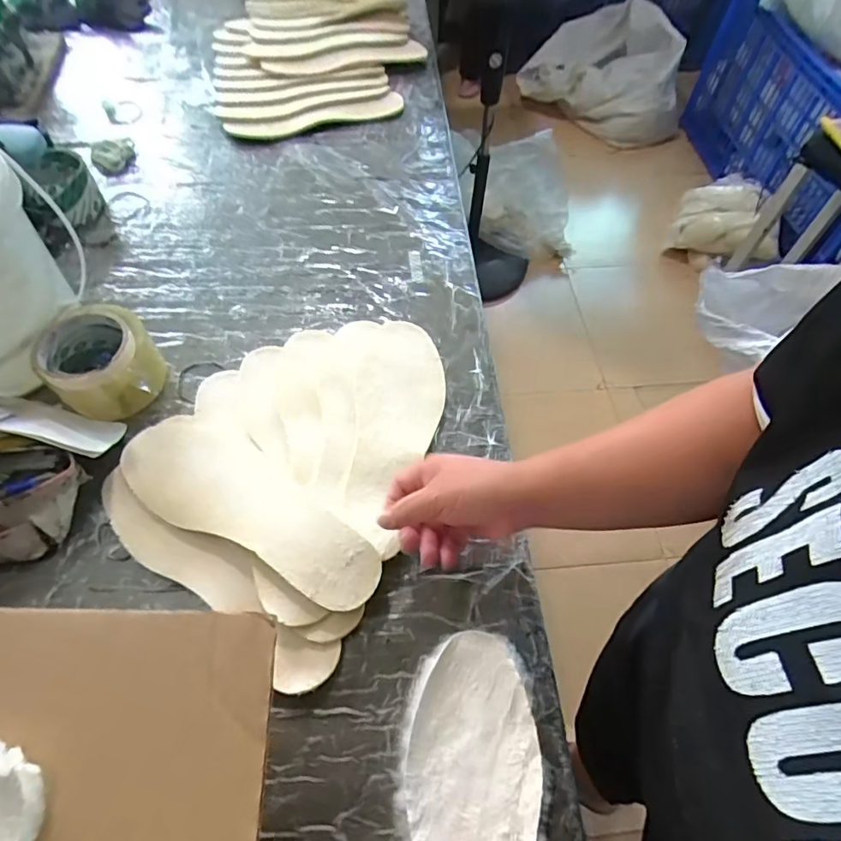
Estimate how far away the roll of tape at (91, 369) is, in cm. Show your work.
Endpoints: (57, 317), (147, 406)
Physical size ≈ 12.8 cm
Size in the image = √((147 − 57)² + (406 − 317)²) = 127 px
Focal length ≈ 530 px
Depth = focal length × physical size ÷ size in the image = 530 × 12.8 ÷ 127 = 53.4 cm
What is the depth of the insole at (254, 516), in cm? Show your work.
Endpoints: (132, 438), (381, 574)
Physical size ≈ 25.6 cm
Size in the image = √((381 − 132)² + (574 − 438)²) = 284 px
Depth = focal length × physical size ÷ size in the image = 530 × 25.6 ÷ 284 = 47.8 cm
